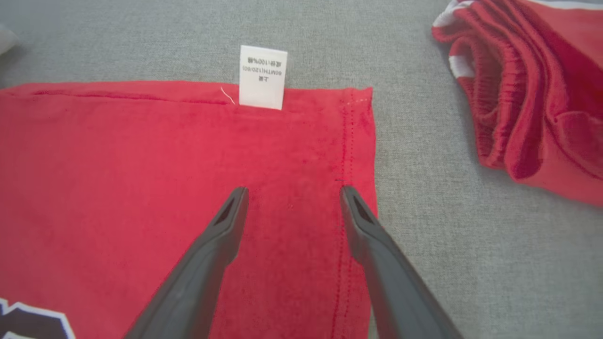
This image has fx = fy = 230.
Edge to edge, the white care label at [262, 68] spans 25 millimeters.
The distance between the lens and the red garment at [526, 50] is 109 millimeters.
